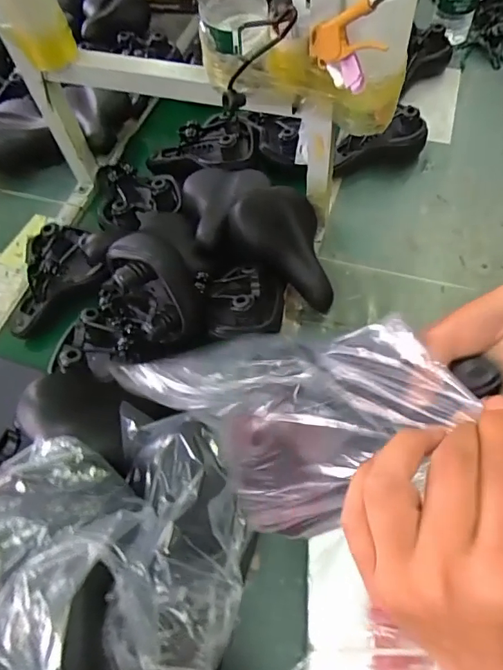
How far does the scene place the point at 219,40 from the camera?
64.6 centimetres

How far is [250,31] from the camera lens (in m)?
0.637

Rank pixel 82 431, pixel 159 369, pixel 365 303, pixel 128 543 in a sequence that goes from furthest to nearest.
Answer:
1. pixel 365 303
2. pixel 82 431
3. pixel 128 543
4. pixel 159 369

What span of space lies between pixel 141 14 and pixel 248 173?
28.84 inches

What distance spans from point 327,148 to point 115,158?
0.539 meters

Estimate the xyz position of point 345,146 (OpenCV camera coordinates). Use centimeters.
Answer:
(20.1, -40.3, 98.8)

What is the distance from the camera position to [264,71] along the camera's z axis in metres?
0.671

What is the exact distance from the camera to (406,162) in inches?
39.61

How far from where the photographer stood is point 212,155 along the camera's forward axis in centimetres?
103.9

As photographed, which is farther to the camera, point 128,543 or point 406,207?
point 406,207

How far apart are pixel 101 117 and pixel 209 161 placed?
23.6cm

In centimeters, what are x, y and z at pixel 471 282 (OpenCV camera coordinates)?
(41.8, -10.0, 86.7)

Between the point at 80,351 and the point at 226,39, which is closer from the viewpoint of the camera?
the point at 226,39

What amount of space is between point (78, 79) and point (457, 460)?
2.892 feet

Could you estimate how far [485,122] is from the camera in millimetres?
1061

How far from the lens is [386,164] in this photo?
100.8 centimetres

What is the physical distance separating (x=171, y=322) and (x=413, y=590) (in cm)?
61.3

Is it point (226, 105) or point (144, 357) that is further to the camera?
point (144, 357)

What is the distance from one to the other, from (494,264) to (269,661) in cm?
76.0

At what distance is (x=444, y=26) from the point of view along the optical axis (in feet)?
3.661

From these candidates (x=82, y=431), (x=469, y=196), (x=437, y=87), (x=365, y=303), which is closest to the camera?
(x=82, y=431)

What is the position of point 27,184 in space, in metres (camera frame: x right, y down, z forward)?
(-0.504, -0.344, 1.095)

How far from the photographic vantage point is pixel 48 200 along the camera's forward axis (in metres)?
1.082
